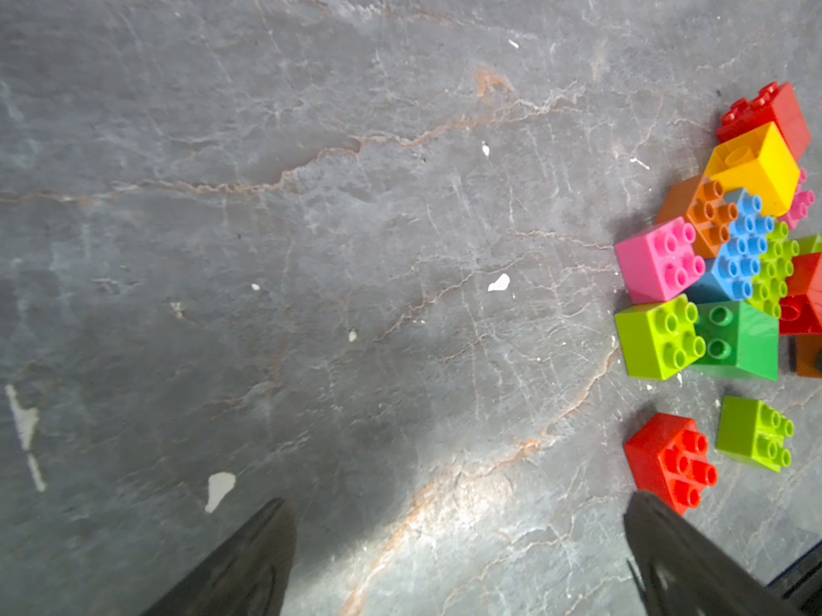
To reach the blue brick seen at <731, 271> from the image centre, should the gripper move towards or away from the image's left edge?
away from

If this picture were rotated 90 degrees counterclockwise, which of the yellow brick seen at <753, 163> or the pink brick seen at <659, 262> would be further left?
the yellow brick

